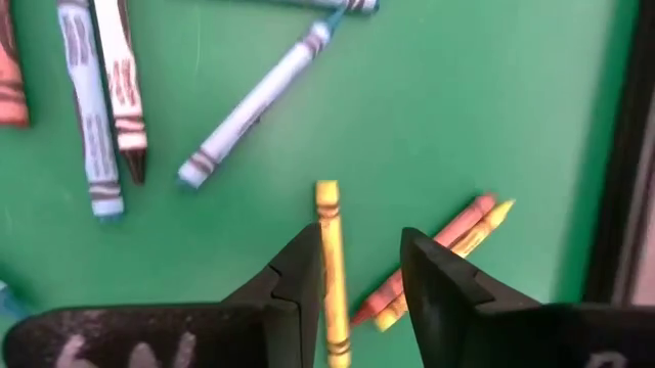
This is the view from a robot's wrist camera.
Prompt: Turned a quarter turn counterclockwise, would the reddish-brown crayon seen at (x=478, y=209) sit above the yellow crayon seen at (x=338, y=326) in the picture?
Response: yes

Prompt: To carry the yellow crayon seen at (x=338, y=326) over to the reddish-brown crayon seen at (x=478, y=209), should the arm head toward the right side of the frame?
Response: yes

